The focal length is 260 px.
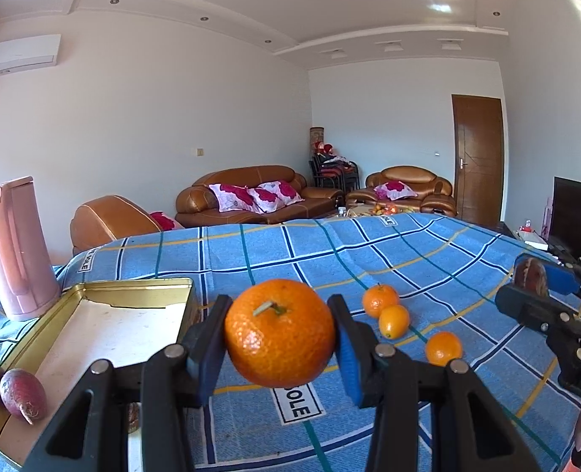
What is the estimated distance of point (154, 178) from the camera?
2395mm

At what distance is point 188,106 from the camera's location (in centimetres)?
255.4

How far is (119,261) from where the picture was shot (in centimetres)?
38.7

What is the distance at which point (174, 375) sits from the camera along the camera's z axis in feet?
0.211

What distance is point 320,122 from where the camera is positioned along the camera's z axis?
14.716 feet

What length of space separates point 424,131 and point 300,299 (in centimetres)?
444.1

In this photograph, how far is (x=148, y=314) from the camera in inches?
11.83

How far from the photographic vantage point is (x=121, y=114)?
6.363 feet

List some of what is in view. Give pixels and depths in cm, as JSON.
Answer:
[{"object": "gold tin", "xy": [76, 327], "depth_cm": 23.9}, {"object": "mandarin", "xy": [279, 332], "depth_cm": 8.5}]

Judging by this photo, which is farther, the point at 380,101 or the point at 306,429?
the point at 380,101

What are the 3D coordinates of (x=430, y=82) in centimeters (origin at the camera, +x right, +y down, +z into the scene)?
(233.6, -251.0, 323.9)

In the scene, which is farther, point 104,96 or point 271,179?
point 271,179

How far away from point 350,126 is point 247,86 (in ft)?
6.401

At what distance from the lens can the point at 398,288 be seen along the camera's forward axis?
0.363 metres

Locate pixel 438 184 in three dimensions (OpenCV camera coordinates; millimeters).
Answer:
(2168, -743, 3276)

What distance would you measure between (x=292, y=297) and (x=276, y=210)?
2663 millimetres

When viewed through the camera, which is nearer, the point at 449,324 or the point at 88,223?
the point at 449,324

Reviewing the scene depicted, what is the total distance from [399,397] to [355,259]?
40.4 cm
